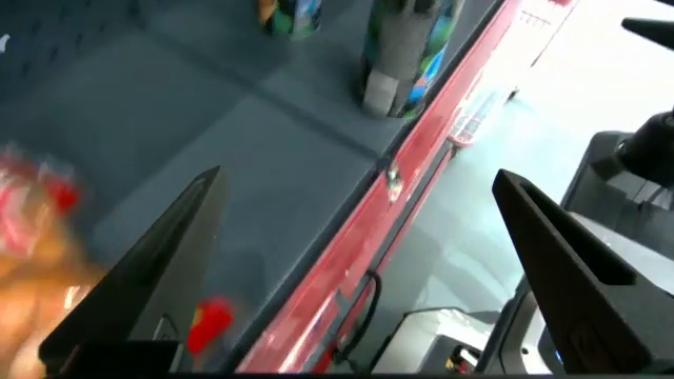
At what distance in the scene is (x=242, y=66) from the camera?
344 mm

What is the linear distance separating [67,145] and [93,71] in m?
0.090

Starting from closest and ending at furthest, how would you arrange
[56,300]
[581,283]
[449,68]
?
[581,283] < [56,300] < [449,68]

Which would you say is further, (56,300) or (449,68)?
(449,68)

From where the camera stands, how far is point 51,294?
154mm

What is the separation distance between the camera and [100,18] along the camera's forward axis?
32.7cm

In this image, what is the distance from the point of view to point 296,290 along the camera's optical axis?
0.232 metres

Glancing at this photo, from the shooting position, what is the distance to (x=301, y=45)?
368 mm

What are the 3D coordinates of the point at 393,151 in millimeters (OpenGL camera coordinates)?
(50, 39, -306)

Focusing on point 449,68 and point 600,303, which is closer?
point 600,303

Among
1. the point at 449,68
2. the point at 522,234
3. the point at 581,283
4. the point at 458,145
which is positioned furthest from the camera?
the point at 458,145

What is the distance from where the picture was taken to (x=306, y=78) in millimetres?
342

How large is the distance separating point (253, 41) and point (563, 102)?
1918mm

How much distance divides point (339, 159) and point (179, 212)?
0.203 meters

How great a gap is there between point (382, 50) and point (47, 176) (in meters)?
0.263

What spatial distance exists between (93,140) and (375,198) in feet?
0.767

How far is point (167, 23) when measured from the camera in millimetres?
370

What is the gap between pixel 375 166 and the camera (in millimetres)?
289

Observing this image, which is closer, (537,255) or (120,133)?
(537,255)

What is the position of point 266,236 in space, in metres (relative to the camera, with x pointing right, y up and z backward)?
(-0.049, -0.029, -0.249)

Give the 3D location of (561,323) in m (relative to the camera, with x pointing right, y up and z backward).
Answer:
(0.062, -0.035, -0.096)

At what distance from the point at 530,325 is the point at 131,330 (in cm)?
46.9

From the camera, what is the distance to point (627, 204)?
508mm
